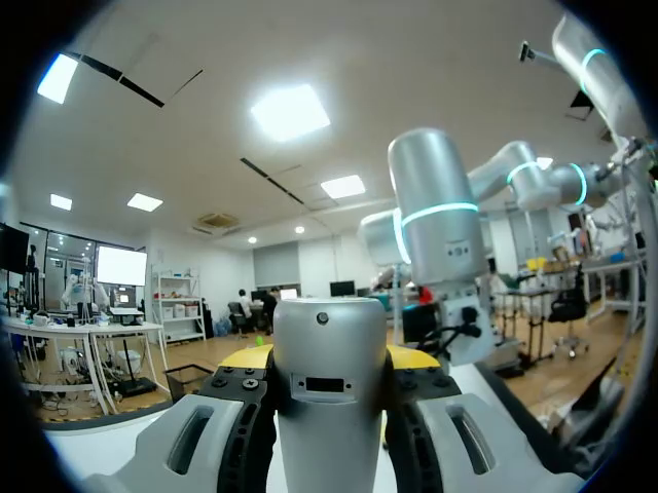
Between the surface at x=235, y=238 and the surface at x=511, y=285, the greater distance from the camera belongs to the surface at x=235, y=238.
In this image, the depth of the surface at x=249, y=188 is roughly three hundred nine centimetres.
The nearer to the camera, of the surface at x=231, y=306 and the surface at x=511, y=199, is the surface at x=511, y=199.
The direct distance between the surface at x=235, y=238 and the surface at x=231, y=306 works out to one hundred seventy-two centimetres.
From the camera's viewpoint, the closer of the surface at x=426, y=221 and the surface at x=180, y=187 is the surface at x=426, y=221.
